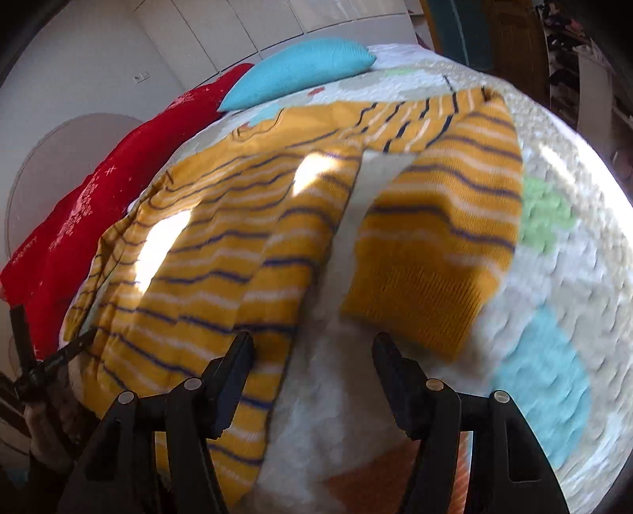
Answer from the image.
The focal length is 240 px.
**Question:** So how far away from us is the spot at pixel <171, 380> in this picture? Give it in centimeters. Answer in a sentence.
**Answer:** In this image, the depth of the spot at pixel <171, 380> is roughly 14.2 cm.

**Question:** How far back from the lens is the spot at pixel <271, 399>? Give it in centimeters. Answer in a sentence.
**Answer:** The spot at pixel <271, 399> is at a depth of 12.0 cm.

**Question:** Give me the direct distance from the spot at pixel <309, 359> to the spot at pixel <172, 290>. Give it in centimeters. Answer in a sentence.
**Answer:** The real-world distance between the spot at pixel <309, 359> and the spot at pixel <172, 290> is approximately 15.3 cm.

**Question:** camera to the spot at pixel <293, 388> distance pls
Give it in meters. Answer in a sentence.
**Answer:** The estimated depth of the spot at pixel <293, 388> from the camera is 0.128 m.

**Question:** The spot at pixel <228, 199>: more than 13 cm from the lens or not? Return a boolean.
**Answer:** true

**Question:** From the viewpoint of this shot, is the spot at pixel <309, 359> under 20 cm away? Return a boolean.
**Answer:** true

